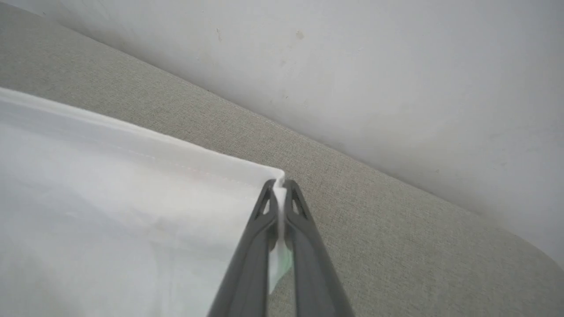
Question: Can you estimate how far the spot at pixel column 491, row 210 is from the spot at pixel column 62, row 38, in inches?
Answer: ~28.8 in

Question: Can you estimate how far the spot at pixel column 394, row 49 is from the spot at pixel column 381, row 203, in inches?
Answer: ~6.4 in

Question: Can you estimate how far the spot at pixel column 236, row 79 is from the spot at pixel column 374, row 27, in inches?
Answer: ~9.0 in

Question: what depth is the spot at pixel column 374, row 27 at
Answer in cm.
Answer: ~21.5 cm

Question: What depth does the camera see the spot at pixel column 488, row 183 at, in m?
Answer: ~0.322 m

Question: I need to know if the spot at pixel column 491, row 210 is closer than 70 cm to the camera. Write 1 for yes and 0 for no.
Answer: 1

